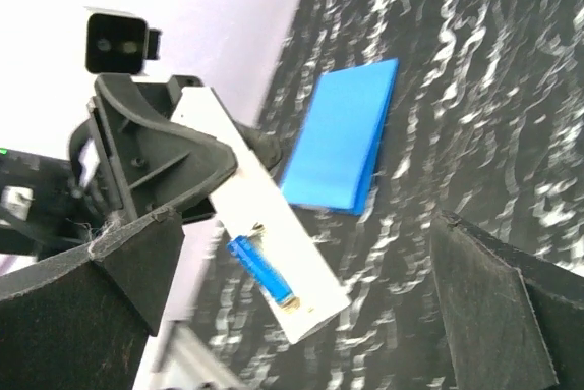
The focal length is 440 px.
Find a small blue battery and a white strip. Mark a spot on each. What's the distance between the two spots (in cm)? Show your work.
Small blue battery: at (242, 248), depth ≈ 22.4 cm
White strip: at (247, 201), depth ≈ 22.8 cm
Offset across the image ≈ 2.4 cm
Depth offset = 22.8 - 22.4 = 0.4 cm
Total distance = sqrt(offset across the image^2 + depth offset^2) = sqrt(2.4^2 + 0.4^2) = 2.4 cm
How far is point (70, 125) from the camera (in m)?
0.664
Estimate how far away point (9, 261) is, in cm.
62.9
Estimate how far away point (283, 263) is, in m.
0.219
